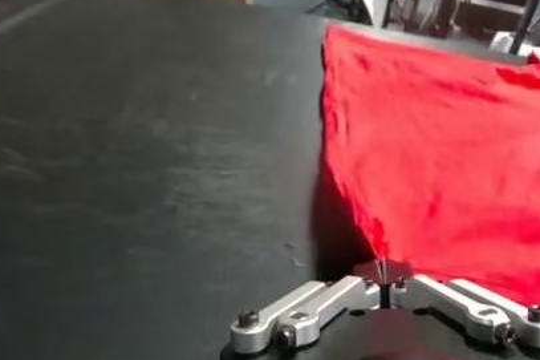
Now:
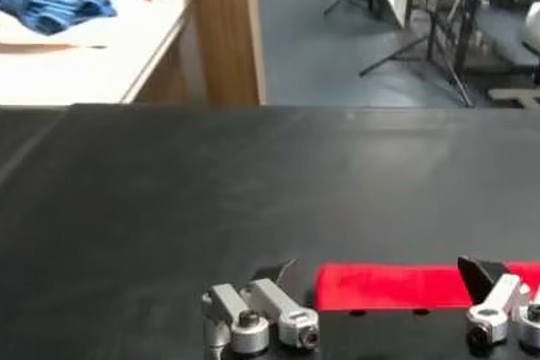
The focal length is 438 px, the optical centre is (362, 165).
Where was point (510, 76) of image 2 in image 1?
hidden
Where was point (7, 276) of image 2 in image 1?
[67, 44]
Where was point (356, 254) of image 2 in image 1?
[319, 79]
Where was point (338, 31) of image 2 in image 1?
hidden
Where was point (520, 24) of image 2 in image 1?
[485, 51]
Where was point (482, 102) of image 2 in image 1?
hidden
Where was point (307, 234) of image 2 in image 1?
[285, 65]
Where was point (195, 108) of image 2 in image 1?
out of view
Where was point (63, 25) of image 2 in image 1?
out of view
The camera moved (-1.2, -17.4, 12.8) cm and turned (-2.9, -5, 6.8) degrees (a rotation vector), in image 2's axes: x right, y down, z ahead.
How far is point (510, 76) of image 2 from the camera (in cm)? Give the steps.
In image 1: hidden, so can't triangulate
Depth by eye ~ 246.3 cm
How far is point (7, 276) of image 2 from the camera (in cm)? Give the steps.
In image 1: (67, 44)
Lens distortion: too large to triangulate
Depth by eye ~ 28.6 cm
